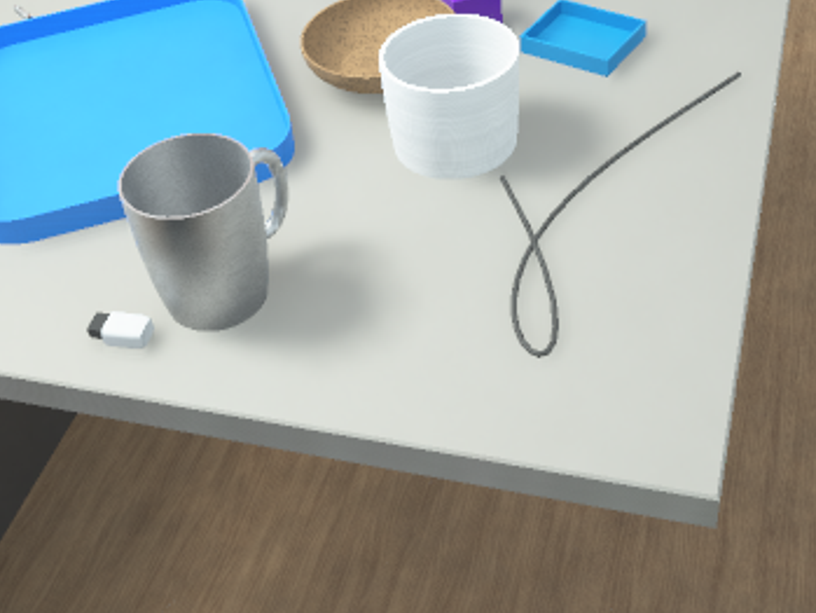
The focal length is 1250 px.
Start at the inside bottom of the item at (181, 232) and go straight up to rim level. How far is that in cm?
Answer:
9.9
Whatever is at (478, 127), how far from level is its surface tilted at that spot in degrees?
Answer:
87
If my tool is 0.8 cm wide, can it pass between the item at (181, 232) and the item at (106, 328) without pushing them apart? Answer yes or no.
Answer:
Yes.
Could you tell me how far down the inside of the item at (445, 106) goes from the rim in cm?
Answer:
7.9
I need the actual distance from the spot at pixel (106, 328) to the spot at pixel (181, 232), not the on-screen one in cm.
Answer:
10.7
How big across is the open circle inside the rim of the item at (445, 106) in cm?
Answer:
9.6
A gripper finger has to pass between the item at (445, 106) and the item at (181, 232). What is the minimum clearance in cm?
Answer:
10.6
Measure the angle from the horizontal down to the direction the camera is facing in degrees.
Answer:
44
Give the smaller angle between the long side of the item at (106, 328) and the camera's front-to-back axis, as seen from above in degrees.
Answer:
71
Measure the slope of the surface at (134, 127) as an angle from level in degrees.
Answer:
0
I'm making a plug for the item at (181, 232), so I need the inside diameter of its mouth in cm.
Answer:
8.5
